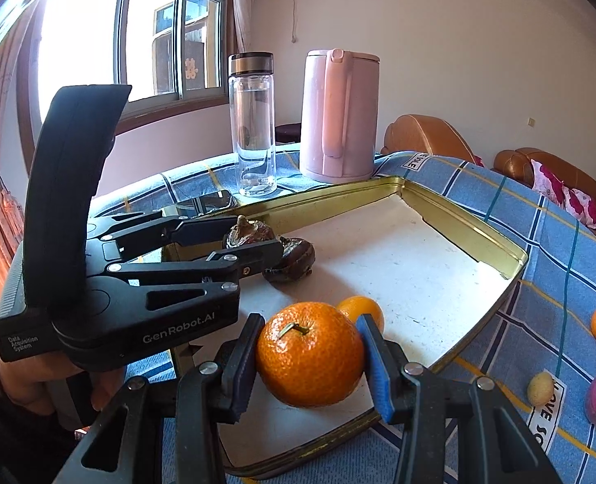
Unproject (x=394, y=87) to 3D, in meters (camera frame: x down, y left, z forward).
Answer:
(-1.455, -0.874, 1.905)

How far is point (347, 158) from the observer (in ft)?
1.28

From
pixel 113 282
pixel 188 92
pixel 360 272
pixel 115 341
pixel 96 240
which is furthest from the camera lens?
pixel 188 92

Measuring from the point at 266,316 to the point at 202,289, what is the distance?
3.48 inches

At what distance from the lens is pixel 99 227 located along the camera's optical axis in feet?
0.42

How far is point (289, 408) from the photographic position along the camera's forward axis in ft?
0.39

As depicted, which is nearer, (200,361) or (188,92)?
(200,361)

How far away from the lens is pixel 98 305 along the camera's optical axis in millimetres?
72

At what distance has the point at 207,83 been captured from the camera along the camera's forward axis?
1734 millimetres

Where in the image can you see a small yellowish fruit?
[540,389]

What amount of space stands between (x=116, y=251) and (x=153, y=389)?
8.1cm

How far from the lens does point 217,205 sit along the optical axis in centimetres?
33.1

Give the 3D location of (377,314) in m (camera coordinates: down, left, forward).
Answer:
(0.044, -0.049, 0.145)

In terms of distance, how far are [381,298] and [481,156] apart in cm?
269.2

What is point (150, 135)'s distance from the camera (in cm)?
113.4

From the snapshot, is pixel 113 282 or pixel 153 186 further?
pixel 153 186

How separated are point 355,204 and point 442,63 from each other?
2.45 m

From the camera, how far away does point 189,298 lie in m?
0.10

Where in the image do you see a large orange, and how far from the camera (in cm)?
(310,362), 8.0 cm
